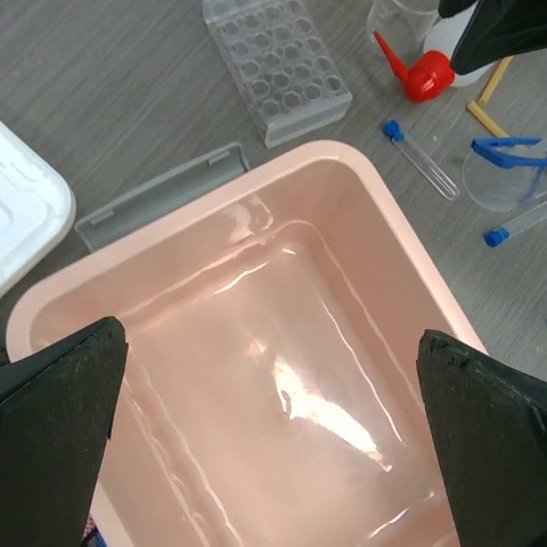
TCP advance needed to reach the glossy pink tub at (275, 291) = 0.165 meters
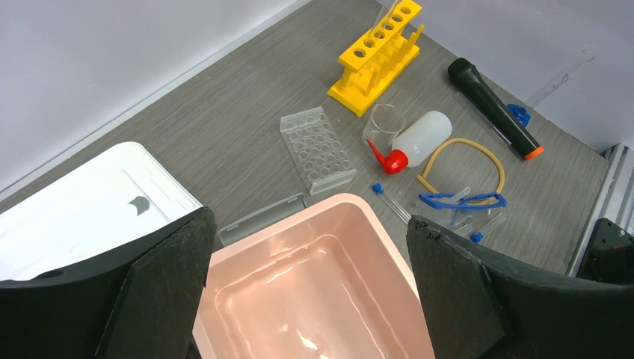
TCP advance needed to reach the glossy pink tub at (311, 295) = 0.083 meters
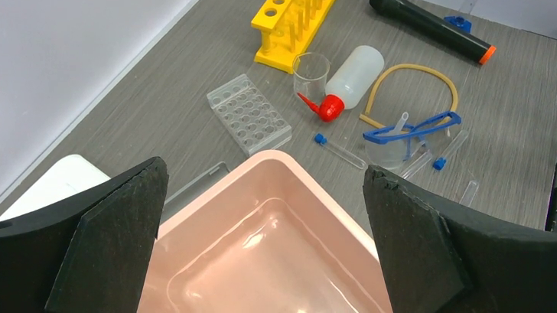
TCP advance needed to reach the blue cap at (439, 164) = 0.191 meters
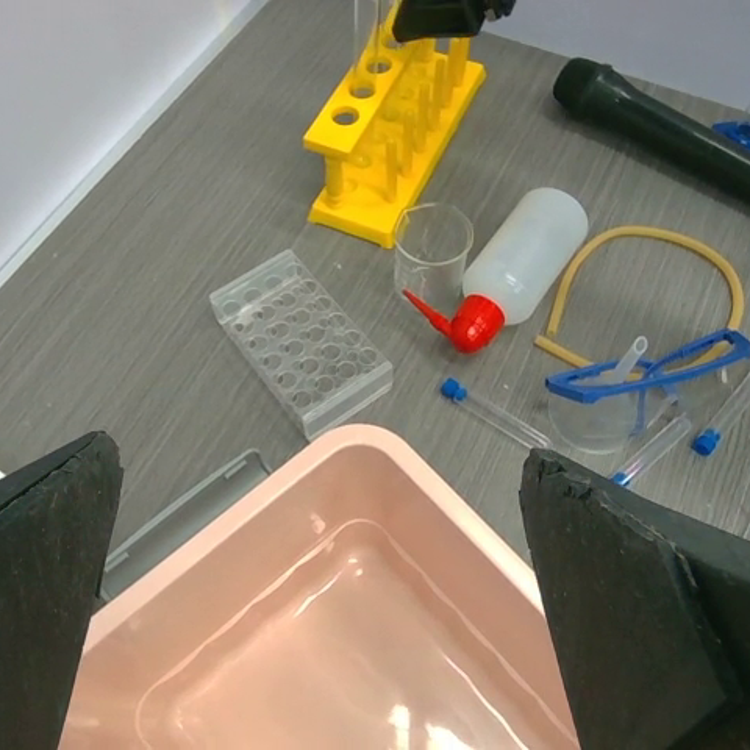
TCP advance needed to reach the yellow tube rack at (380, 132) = 0.415 meters
